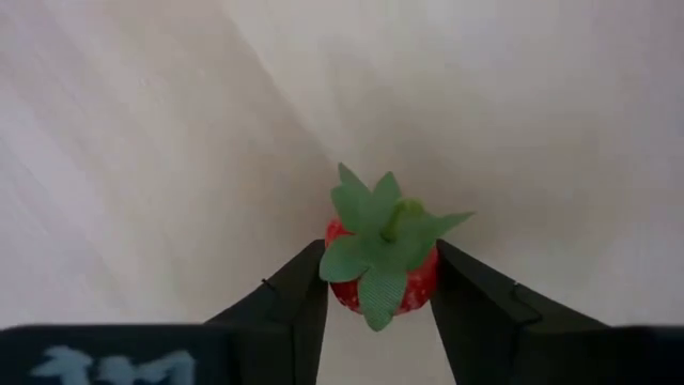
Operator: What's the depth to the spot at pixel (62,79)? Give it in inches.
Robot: Approximately 4.5 inches
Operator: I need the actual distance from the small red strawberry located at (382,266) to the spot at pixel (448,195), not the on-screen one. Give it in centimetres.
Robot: Approximately 3.9 centimetres
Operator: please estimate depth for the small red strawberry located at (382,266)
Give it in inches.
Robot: Approximately 3.2 inches
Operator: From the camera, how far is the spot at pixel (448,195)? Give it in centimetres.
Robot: Approximately 10.7 centimetres
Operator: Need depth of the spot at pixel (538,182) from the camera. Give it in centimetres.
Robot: Approximately 10.3 centimetres
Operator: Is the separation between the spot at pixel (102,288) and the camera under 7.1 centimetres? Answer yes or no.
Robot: No
